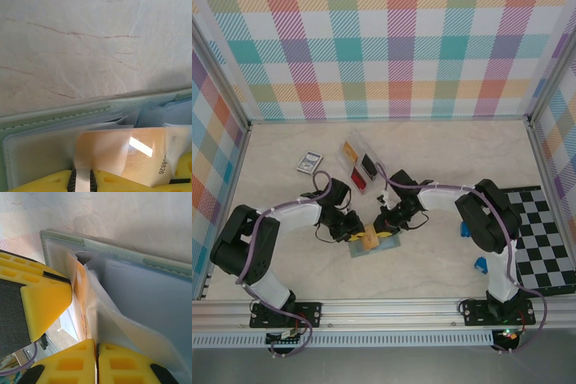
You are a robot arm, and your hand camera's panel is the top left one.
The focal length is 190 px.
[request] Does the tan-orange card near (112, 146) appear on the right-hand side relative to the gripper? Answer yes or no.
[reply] Yes
